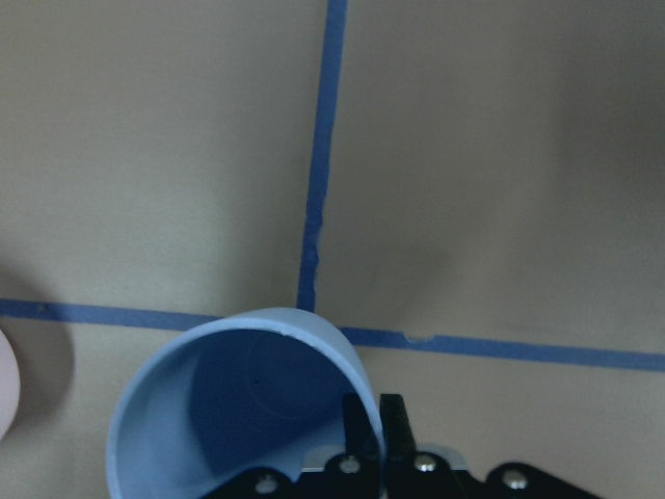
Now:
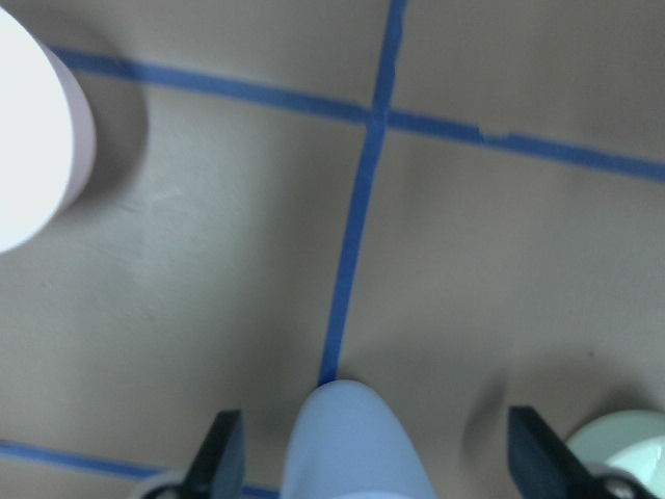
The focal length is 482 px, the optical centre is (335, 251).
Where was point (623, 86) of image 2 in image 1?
[539, 284]
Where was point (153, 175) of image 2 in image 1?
[82, 408]
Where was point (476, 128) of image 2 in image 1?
[401, 333]
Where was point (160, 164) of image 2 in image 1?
[88, 397]
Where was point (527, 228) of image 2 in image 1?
[465, 425]
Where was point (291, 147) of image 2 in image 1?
hidden
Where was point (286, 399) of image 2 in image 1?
out of view
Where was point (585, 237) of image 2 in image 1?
[525, 429]
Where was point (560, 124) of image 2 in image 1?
[483, 324]
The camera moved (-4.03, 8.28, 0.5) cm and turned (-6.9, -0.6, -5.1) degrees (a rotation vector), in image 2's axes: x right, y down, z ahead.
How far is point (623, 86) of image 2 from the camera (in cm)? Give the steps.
Match in image 1: (539, 284)
Lens distortion: small
Corrected for the turn = (539, 284) rotated by (6.9, 0.6, 5.1) degrees = (543, 244)
Shift in y = 244 - 86 = 158 px
Pixels from centre = 244 - 251 = -7 px
Depth = (focal length * move down - pixels from centre * move ahead) / shift = (482 * 8.28 - (-7) * 0.5) / 158 = (3990.96 - (-3.5)) / 158 = 3994.46 / 158 = 25.3 cm
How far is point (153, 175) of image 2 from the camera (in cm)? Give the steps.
Match in image 1: (82, 408)
Lens distortion: small
Corrected for the turn = (82, 408) rotated by (6.9, 0.6, 5.1) degrees = (85, 324)
Shift in y = 324 - 175 = 149 px
Pixels from centre = 324 - 251 = 73 px
Depth = (focal length * move down - pixels from centre * move ahead) / shift = (482 * 8.28 - 73 * 0.5) / 149 = (3990.96 - 36.5) / 149 = 3954.46 / 149 = 26.5 cm
